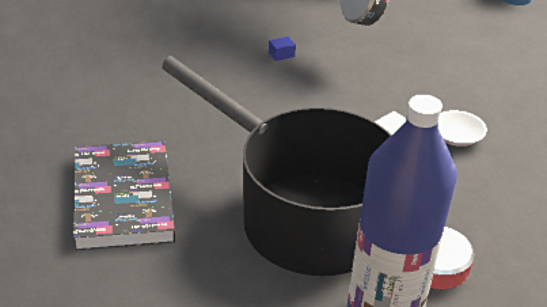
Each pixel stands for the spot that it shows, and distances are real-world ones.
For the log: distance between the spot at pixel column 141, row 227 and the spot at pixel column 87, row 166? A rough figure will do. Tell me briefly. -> Around 148 millimeters, point to point.
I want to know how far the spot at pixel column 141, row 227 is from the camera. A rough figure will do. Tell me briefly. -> 1078 millimeters.
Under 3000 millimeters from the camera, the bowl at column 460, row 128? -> Yes.
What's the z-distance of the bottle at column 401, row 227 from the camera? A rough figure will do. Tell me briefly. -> About 851 millimeters from the camera.
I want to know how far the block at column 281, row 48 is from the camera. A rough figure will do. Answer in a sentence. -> The camera is 1420 millimeters from the block at column 281, row 48.
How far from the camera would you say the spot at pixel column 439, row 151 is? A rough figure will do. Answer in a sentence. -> The spot at pixel column 439, row 151 sits about 823 millimeters away.
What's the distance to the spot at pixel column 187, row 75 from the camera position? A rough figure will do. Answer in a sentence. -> The depth is 1146 millimeters.
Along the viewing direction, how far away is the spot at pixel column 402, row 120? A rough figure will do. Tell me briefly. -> Somewhere near 1270 millimeters.
